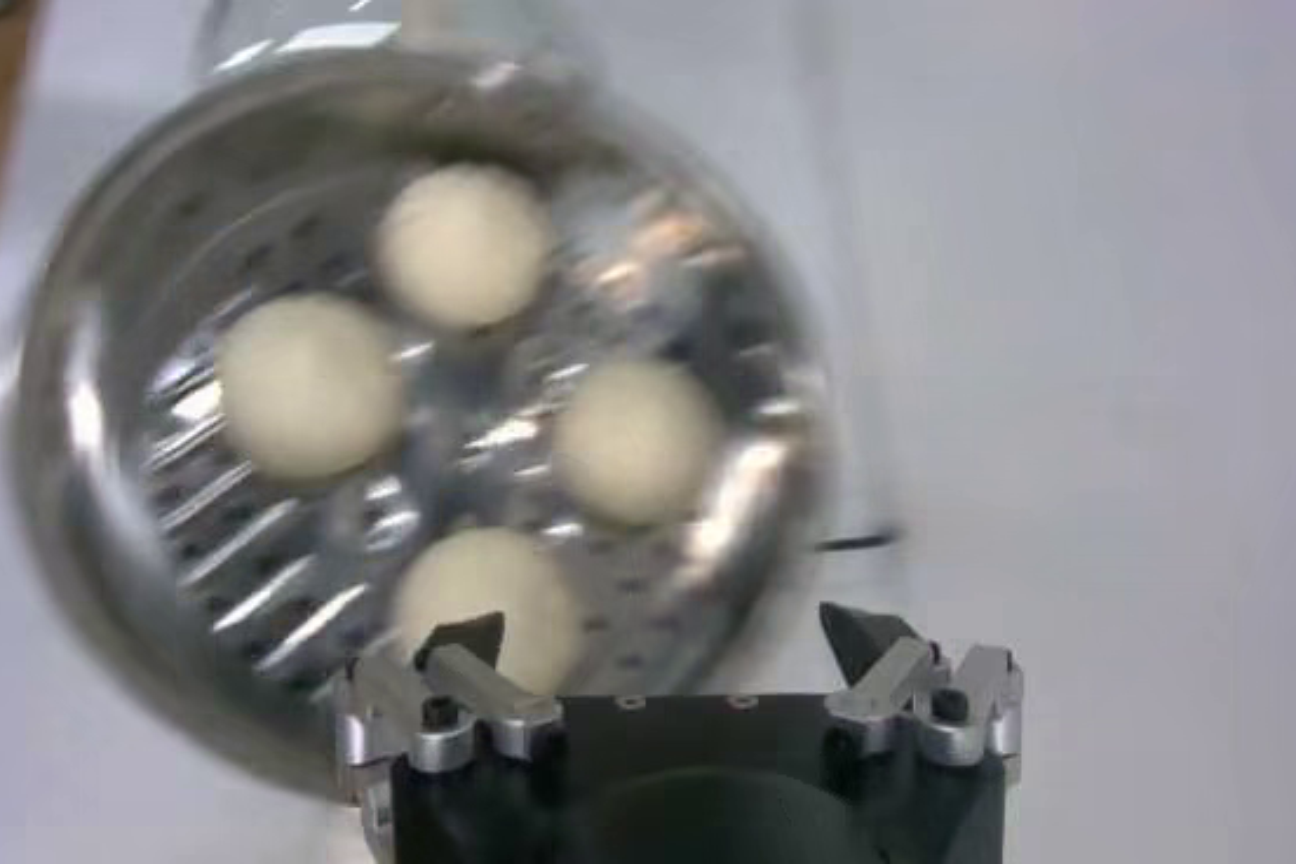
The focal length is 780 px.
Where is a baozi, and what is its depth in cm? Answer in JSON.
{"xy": [311, 383], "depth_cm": 29.4}
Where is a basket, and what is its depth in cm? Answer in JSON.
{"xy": [83, 484], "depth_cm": 27.4}
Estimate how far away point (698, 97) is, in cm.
65.2
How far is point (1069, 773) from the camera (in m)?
0.53
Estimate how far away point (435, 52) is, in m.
0.32
